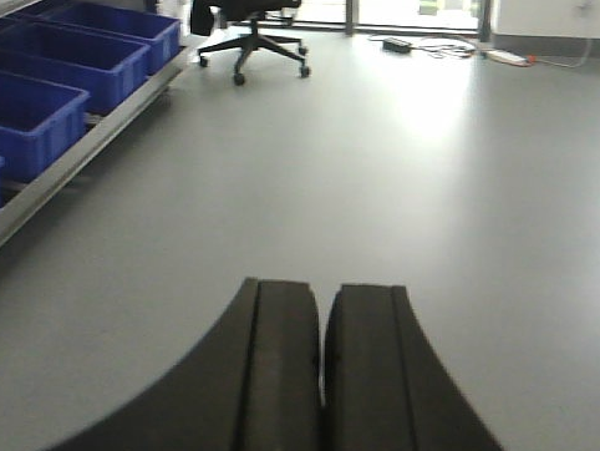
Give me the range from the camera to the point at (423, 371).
0.3 feet
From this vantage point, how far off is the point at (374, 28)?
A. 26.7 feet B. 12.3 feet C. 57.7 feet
B
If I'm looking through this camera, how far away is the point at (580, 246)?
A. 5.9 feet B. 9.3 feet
A
